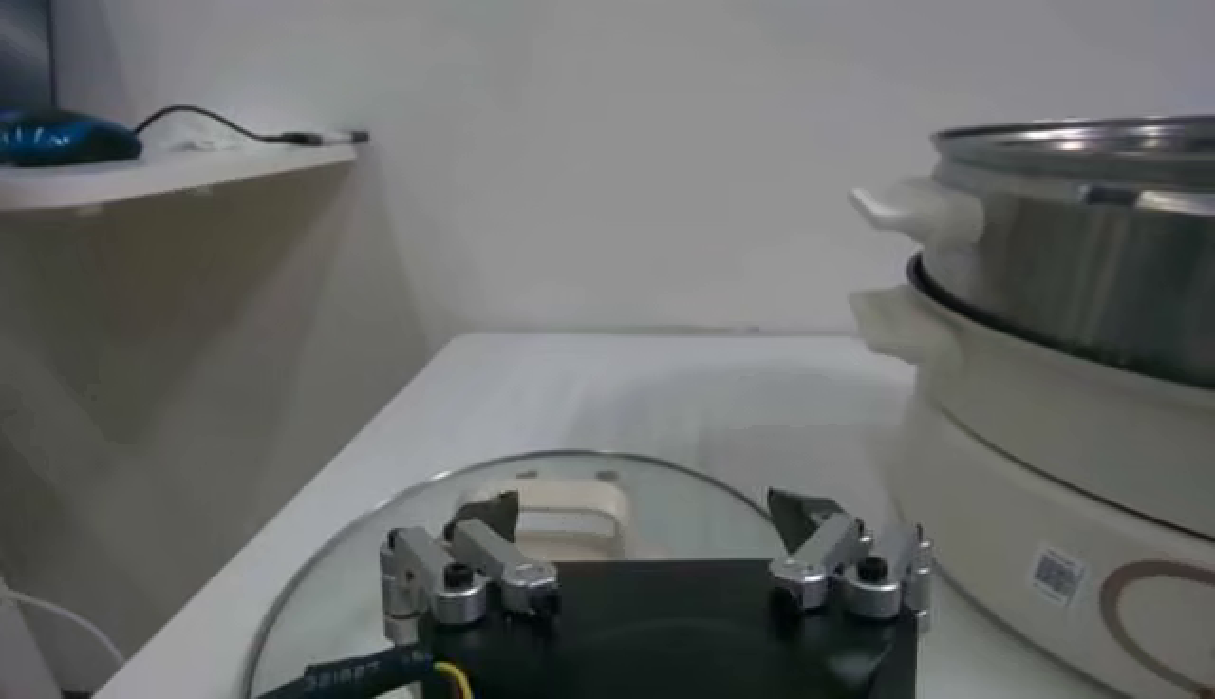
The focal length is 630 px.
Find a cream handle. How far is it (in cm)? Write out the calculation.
Position in the image: (921, 209)
Endpoints: (857, 210), (982, 210)
Size in the image = 982 − 857 = 125 px
Real size ≈ 5.3 cm
Depth = focal length × real size ÷ size in the image = 630 × 5.3 ÷ 125 = 26.7 cm
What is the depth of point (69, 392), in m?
0.837
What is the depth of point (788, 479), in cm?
42.3
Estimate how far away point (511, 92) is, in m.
0.625
